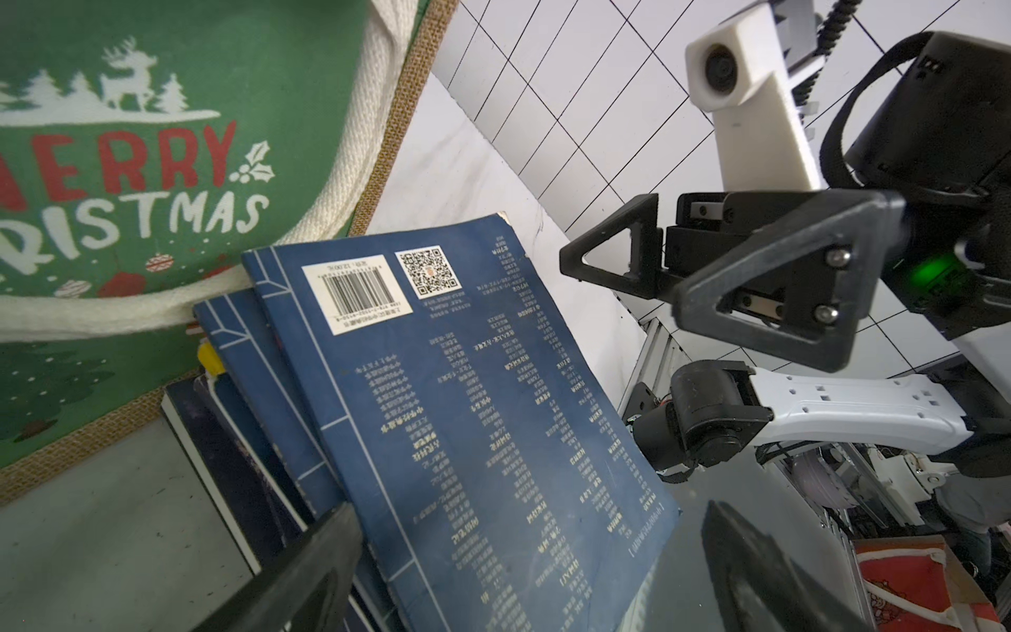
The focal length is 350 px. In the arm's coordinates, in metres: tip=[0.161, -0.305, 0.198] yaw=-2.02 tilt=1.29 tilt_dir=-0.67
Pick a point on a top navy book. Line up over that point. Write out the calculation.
Top navy book: pixel (514, 505)
Where the gripper would land: (442, 551)
Error right in the image ~ 0.025 m
Error up in the image ~ 0.017 m
Image right, in the arm's axes = (cos(yaw), sin(yaw)) = (cos(-2.02), sin(-2.02)) = (-0.434, -0.901)
Image up, in the arm's axes = (-sin(yaw), cos(yaw)) = (0.901, -0.434)
Move = error right * image right + error up * image up = 0.025 * (-0.434, -0.901) + 0.017 * (0.901, -0.434) = (0.004, -0.030) m
Goal = tip + move = (0.161, -0.305) + (0.004, -0.030) = (0.165, -0.335) m
Distance to move = sqrt(0.004**2 + (-0.030)**2) = 0.030 m
Lined up before moving (within 0.02 m)? 0.030 >= 0.02, so no
